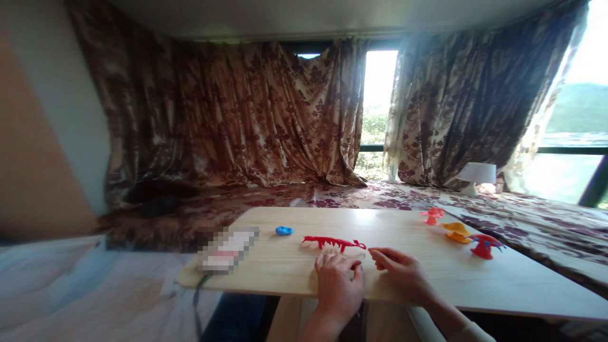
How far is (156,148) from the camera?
1223 mm

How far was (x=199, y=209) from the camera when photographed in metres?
0.951

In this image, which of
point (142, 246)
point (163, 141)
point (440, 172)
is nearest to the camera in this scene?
point (142, 246)

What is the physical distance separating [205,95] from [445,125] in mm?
2271

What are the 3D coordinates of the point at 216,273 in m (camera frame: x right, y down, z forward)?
(-0.199, 0.294, 0.333)

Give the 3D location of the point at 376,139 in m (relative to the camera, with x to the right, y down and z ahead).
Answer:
(3.490, -2.211, 7.620)

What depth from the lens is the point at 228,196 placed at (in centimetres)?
122.2

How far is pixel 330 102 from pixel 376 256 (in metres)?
1.618

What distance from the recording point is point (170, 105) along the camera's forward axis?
129.6cm

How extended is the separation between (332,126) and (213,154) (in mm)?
1248

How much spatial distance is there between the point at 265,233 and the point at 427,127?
1716 millimetres

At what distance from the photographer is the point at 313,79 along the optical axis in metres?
1.442

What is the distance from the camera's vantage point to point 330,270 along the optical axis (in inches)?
10.52

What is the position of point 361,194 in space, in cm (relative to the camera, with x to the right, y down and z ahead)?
(45.2, 23.9, 126.9)

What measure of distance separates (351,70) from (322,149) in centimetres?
94.2

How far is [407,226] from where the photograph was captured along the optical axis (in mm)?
500

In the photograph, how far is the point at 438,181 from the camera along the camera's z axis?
57.78 inches

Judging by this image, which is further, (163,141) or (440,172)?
(440,172)

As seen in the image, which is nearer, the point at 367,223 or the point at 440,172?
the point at 367,223

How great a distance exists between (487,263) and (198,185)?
1.901 meters

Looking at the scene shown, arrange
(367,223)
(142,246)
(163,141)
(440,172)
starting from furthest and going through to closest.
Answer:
(440,172)
(163,141)
(142,246)
(367,223)

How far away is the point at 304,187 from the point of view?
1450mm
